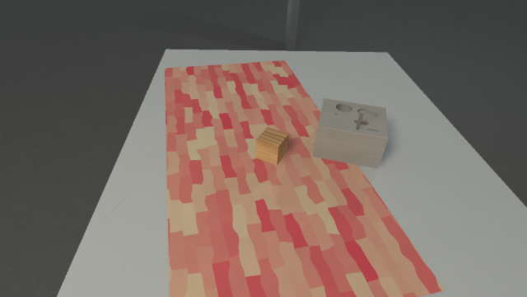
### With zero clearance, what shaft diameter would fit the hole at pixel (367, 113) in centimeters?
4

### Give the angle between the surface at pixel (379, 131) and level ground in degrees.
2

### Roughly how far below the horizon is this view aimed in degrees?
39

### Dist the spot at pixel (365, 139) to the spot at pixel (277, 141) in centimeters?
14

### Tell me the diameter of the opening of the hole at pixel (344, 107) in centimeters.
3

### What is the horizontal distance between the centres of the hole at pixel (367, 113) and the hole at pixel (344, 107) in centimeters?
4

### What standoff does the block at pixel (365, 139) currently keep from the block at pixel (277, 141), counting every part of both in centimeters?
5

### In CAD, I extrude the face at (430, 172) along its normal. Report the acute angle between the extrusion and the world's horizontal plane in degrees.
90

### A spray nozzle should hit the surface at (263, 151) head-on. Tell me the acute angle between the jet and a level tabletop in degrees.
0

